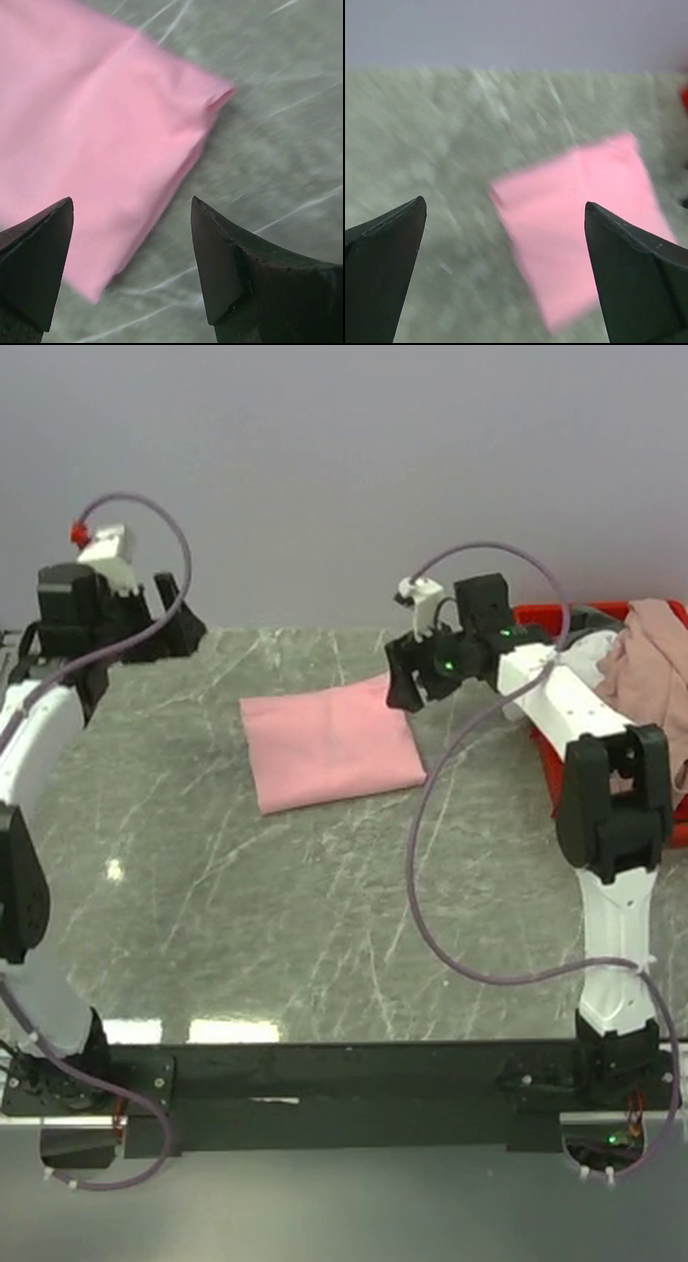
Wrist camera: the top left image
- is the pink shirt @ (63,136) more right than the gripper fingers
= no
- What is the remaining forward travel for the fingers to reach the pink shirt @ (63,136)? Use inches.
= 3.8
